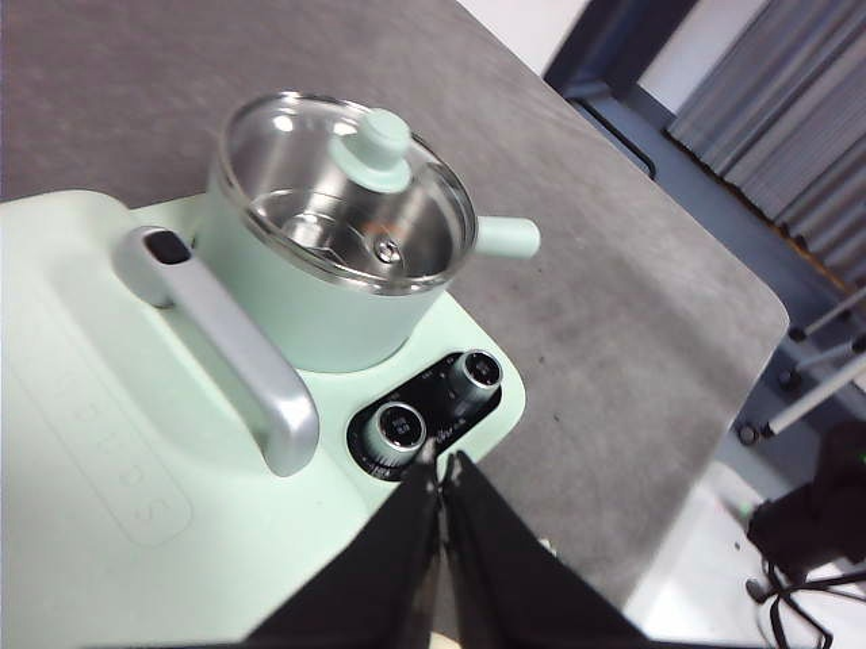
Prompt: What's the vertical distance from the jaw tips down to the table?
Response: 259 mm

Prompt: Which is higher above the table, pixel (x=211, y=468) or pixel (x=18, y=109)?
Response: pixel (x=211, y=468)

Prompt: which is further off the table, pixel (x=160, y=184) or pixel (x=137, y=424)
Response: pixel (x=137, y=424)

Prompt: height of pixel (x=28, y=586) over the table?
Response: 86 mm

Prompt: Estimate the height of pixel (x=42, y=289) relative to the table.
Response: 88 mm

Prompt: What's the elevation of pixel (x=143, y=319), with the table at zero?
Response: 89 mm

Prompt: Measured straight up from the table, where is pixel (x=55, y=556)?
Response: 87 mm

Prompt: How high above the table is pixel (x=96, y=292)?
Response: 88 mm

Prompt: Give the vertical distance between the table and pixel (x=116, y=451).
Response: 88 mm

